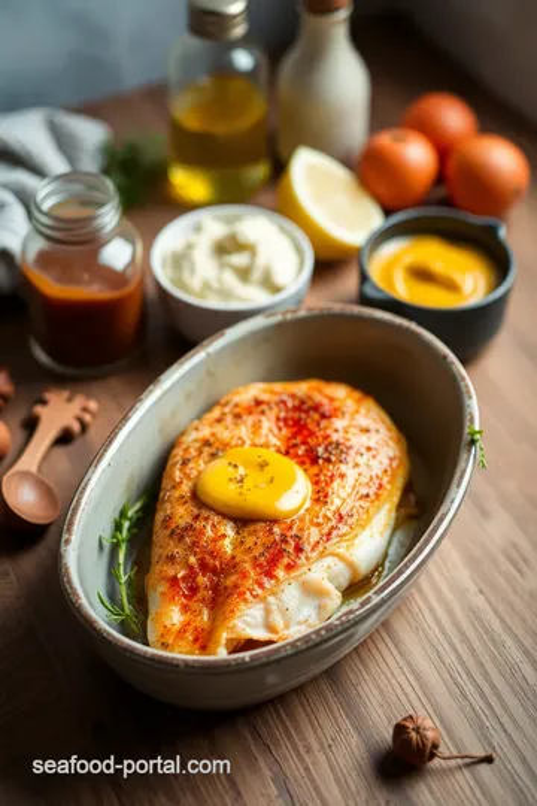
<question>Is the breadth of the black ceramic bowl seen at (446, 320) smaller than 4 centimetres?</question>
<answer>No</answer>
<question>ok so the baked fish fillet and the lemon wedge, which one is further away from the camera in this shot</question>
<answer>lemon wedge</answer>
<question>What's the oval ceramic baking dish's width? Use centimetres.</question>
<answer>15.9</answer>
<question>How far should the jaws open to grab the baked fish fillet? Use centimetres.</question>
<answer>10.5</answer>
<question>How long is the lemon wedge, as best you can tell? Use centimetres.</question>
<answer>6.6</answer>
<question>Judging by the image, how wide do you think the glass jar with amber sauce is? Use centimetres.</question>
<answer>6.3</answer>
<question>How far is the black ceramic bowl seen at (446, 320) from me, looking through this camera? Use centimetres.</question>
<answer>84.9</answer>
